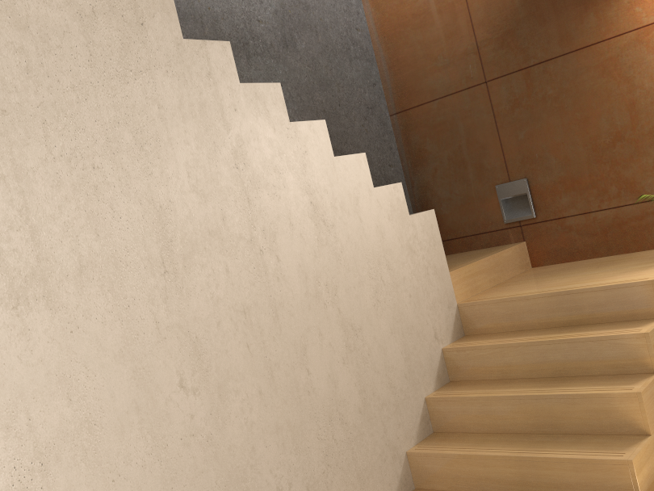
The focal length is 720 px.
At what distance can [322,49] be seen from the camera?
15.6 feet

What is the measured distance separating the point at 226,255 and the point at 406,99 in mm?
2733

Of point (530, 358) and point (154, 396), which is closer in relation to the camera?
point (154, 396)

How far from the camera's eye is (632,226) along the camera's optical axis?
4.28m

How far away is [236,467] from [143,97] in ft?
4.60

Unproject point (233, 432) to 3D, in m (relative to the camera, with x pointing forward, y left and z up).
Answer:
(2.67, 0.35, -0.69)

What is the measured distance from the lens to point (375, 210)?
11.6 ft

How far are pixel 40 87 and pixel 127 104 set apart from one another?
327mm

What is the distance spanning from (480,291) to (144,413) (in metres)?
2.35

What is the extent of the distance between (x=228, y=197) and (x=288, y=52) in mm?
1951

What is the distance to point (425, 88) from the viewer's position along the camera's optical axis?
4.99 metres

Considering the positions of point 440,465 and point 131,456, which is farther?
point 440,465

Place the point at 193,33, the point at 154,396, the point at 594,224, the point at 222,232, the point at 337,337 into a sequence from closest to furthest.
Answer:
1. the point at 154,396
2. the point at 222,232
3. the point at 337,337
4. the point at 193,33
5. the point at 594,224

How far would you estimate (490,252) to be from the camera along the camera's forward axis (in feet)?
14.9

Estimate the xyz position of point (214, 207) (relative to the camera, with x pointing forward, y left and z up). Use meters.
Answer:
(2.77, 0.44, 0.15)

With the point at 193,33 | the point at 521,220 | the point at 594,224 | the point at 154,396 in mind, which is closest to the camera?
the point at 154,396

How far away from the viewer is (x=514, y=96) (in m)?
4.59

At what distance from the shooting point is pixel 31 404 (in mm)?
2122

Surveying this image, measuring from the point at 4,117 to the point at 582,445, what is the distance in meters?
2.52

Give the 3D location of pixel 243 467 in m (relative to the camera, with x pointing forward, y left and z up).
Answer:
(2.68, 0.31, -0.83)

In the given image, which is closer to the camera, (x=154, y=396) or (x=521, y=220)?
(x=154, y=396)

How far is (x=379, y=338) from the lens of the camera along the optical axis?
11.2 ft

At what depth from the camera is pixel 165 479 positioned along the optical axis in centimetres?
242
